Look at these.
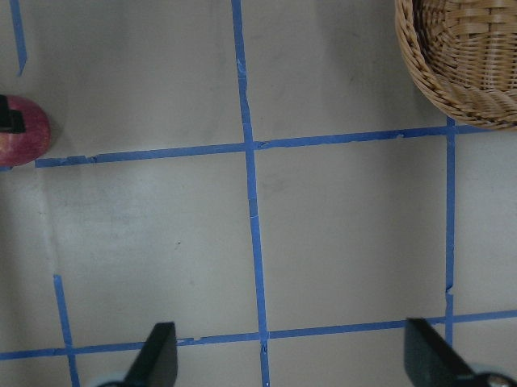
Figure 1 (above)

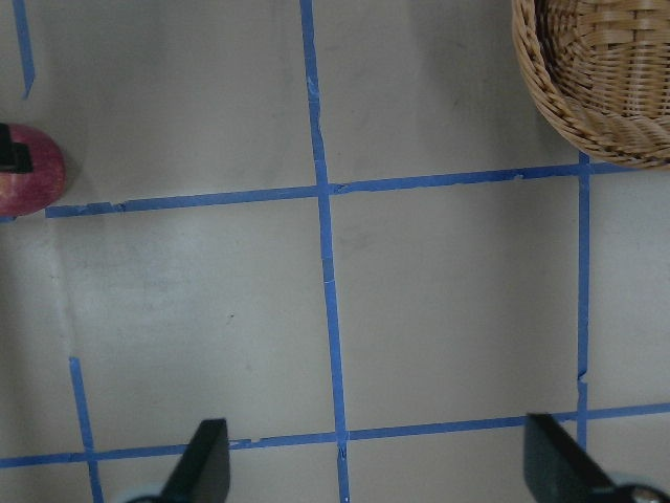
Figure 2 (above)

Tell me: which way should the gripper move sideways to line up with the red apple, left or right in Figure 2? Left
